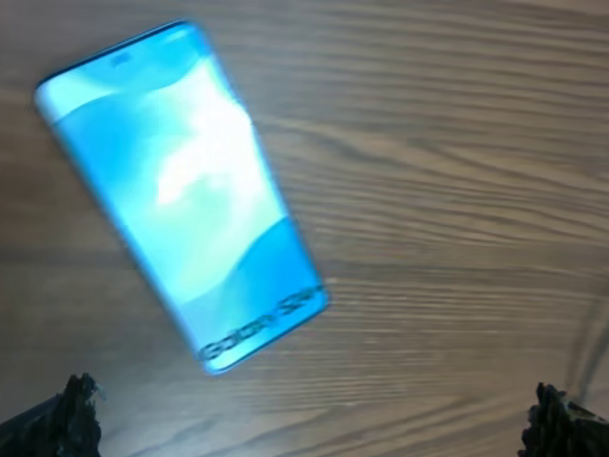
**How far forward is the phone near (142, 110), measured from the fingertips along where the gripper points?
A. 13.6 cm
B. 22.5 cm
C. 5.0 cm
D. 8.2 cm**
A.

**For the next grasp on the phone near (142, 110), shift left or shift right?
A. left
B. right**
A.

